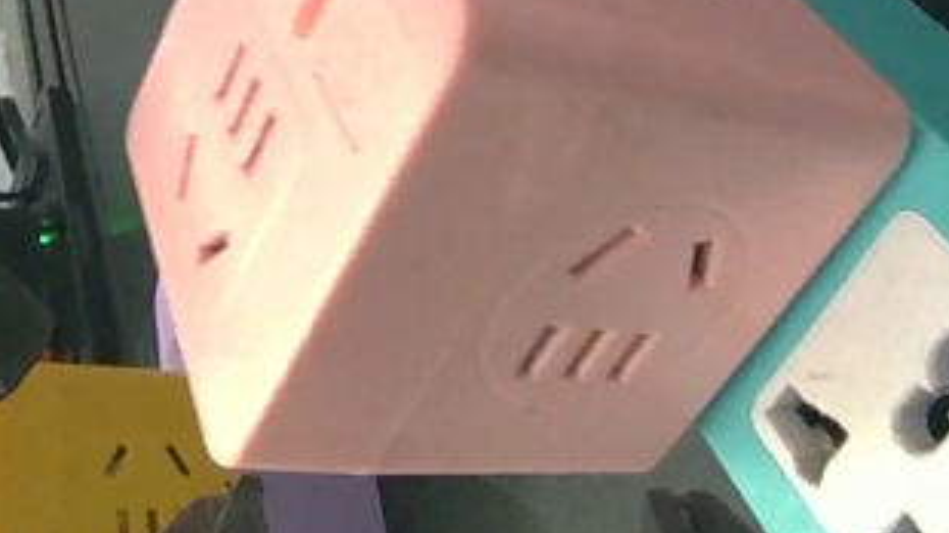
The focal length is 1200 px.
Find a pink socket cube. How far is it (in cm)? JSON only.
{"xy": [500, 148], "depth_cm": 10.4}
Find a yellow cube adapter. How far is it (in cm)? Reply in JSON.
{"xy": [44, 485], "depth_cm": 23.5}
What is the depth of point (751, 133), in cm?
11.4
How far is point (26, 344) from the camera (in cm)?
16.3
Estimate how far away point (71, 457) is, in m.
0.240
